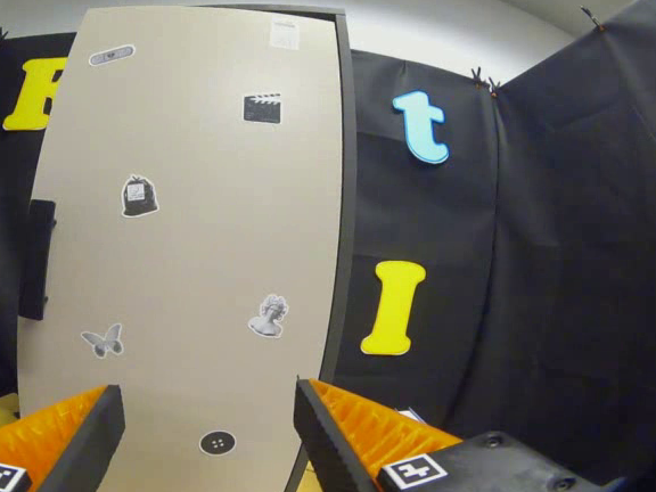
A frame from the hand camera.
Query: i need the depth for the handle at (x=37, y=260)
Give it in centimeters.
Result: Approximately 32.4 centimeters
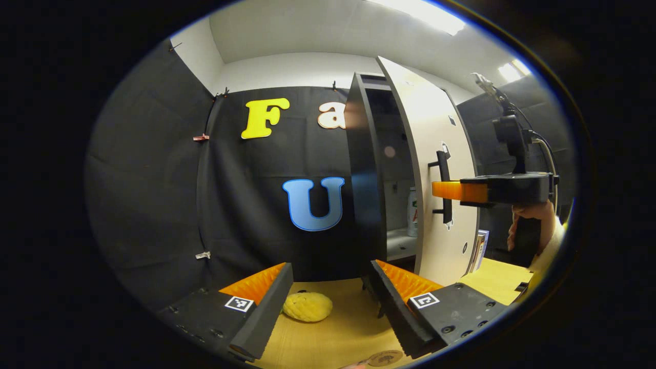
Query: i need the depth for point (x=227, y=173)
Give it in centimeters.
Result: Approximately 72.6 centimeters
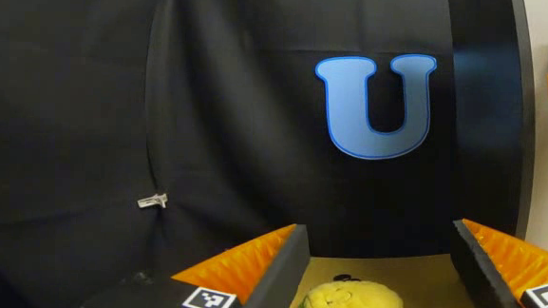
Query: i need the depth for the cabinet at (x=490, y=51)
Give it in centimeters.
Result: Approximately 32.8 centimeters
